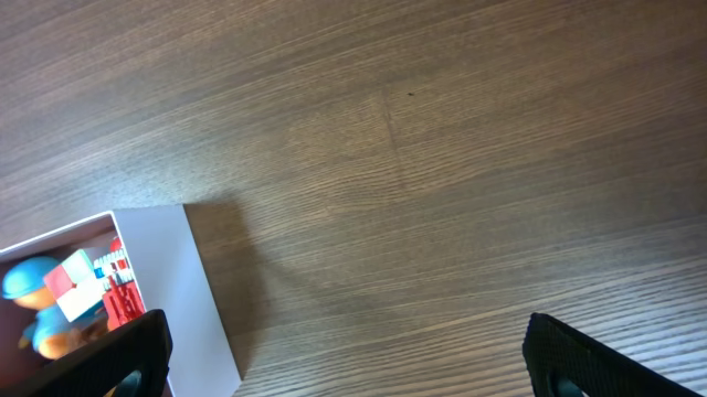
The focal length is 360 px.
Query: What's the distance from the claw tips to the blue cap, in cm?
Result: 38.5cm.
